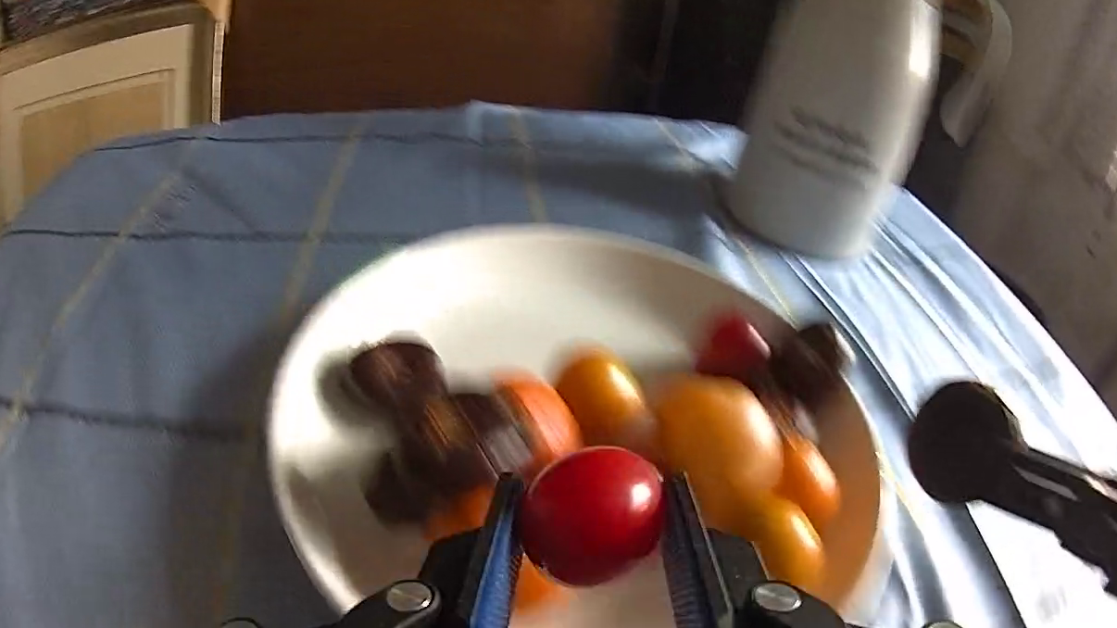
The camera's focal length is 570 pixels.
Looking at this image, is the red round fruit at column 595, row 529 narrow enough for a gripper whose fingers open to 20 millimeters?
nope
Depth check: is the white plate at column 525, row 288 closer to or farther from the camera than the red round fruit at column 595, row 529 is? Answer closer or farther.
farther
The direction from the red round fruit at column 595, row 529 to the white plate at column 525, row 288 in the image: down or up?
up
